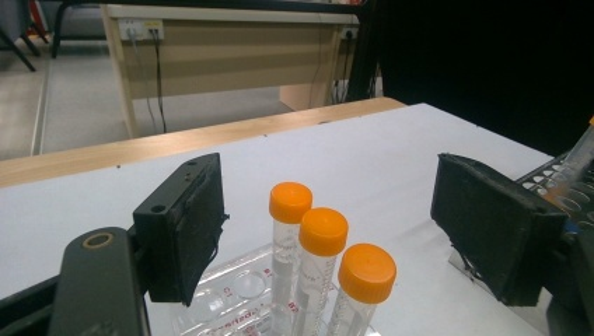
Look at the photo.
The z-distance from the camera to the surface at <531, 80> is 0.955 metres.
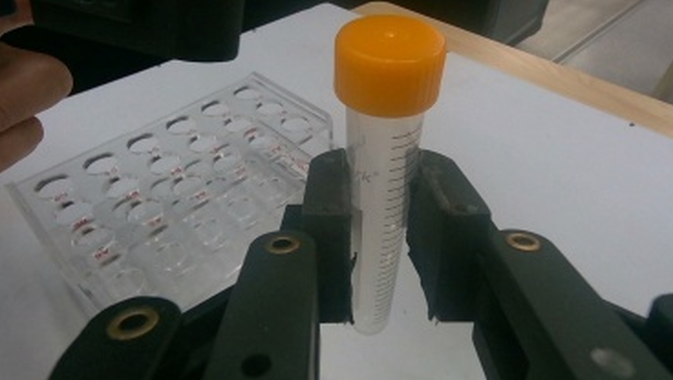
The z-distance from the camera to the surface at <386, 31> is 0.074 metres.
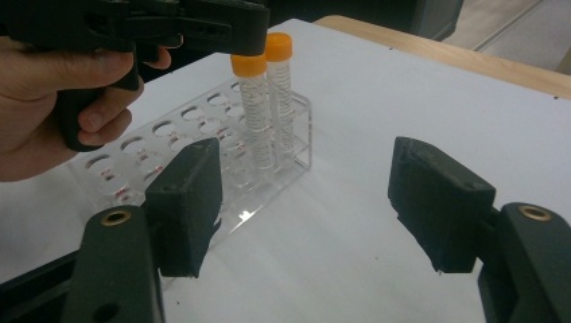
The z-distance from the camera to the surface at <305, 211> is 0.233 metres.
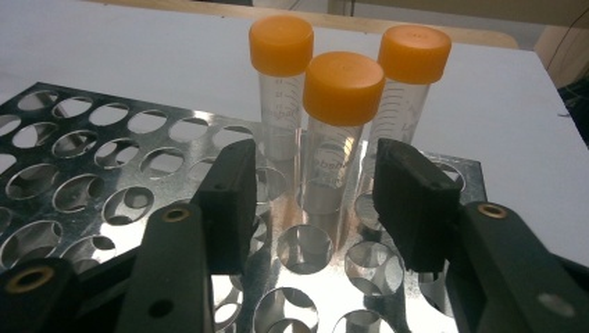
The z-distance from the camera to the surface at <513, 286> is 0.050 metres.
